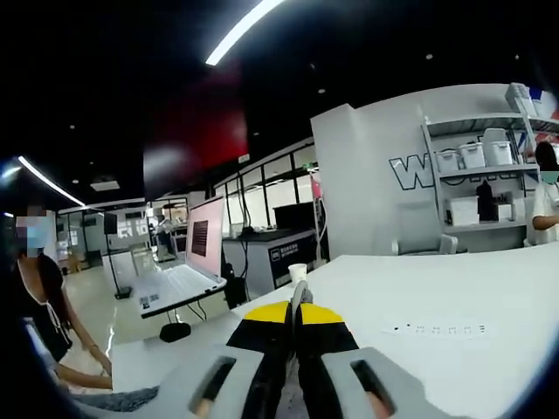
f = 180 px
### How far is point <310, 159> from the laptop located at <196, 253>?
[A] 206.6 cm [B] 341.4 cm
B

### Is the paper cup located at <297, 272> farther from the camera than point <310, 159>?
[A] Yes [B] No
B

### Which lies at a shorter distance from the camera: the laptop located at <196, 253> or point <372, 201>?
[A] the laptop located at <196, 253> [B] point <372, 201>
A

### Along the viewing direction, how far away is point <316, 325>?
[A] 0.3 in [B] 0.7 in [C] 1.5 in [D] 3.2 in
D

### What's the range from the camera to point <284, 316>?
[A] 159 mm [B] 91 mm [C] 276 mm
B

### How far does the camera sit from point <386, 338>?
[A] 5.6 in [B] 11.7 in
B

